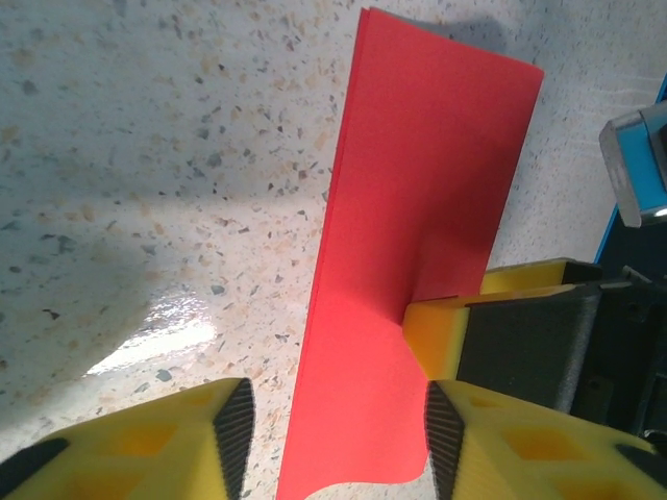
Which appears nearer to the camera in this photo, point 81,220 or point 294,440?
point 81,220

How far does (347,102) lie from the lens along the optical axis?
0.122m

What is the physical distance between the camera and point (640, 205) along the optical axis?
0.487ft

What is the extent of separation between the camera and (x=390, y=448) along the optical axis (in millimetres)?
207

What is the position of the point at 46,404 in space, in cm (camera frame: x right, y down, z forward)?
(-6.3, 3.4, 8.8)

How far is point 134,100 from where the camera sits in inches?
3.18

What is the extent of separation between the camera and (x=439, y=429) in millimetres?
88

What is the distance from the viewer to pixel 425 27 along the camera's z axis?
13.7cm

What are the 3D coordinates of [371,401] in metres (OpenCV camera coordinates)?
(0.017, 0.069, 0.182)

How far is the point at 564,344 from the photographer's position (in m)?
0.120

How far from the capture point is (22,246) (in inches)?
2.96

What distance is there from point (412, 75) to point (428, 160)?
31 millimetres

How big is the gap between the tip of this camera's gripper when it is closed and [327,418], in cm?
8.6

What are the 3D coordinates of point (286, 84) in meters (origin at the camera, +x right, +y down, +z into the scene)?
(-0.012, -0.043, 0.105)

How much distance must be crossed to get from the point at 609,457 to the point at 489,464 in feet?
0.056

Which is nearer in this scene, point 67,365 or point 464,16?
point 67,365

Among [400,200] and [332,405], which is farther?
[332,405]

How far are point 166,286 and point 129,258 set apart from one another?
0.040 ft

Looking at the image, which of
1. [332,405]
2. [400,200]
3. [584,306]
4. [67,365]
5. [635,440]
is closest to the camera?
[635,440]

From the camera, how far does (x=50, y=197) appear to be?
0.249 ft

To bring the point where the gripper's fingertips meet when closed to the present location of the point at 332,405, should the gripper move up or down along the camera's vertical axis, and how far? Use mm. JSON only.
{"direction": "down", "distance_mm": 31}

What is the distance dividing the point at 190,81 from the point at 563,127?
0.266 m

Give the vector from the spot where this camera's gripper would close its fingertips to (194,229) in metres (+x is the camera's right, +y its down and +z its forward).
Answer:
(-0.036, -0.039, 0.007)

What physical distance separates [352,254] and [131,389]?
79 mm

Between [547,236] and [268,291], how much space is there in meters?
0.288

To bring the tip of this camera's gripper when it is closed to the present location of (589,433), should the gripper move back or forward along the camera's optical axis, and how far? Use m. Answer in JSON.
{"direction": "back", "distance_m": 0.028}

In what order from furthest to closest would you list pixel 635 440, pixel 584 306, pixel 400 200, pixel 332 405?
pixel 332 405
pixel 400 200
pixel 584 306
pixel 635 440
